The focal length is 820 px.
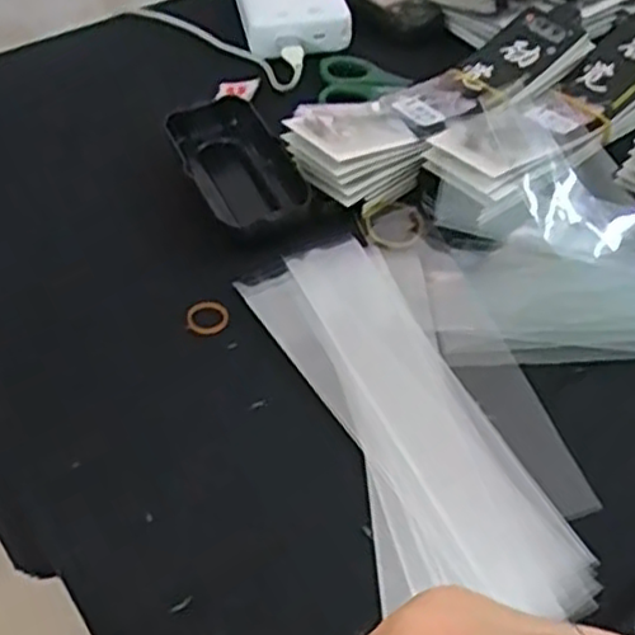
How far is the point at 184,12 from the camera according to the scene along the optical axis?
0.614 meters

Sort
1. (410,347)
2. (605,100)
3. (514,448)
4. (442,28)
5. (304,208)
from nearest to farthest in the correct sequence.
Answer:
(514,448) → (410,347) → (304,208) → (605,100) → (442,28)

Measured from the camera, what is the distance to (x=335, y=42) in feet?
1.796

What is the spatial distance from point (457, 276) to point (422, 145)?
3.02 inches

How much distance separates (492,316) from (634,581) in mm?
141

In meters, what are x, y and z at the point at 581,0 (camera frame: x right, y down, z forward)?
(0.175, -0.211, 0.547)

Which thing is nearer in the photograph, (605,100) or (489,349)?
(489,349)

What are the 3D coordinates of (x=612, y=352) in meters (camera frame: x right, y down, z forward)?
(0.138, 0.016, 0.380)

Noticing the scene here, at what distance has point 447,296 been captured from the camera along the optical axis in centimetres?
40.7

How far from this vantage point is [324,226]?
42.9 centimetres

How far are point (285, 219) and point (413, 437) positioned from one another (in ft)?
0.447

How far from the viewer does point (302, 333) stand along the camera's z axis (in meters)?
0.388

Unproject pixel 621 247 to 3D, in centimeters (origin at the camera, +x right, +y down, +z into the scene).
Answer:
(15.5, -3.6, 41.7)

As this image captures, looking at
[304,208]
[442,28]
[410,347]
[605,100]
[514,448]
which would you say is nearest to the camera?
[514,448]

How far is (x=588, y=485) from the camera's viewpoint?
1.083 ft

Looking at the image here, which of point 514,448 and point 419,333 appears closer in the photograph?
point 514,448

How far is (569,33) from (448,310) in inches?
8.56

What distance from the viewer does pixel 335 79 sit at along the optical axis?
531 mm

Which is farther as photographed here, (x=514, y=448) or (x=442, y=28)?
(x=442, y=28)

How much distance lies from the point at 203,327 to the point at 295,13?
245mm

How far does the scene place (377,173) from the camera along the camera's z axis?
43.5cm

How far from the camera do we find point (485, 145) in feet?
1.417

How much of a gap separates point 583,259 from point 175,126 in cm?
23.8
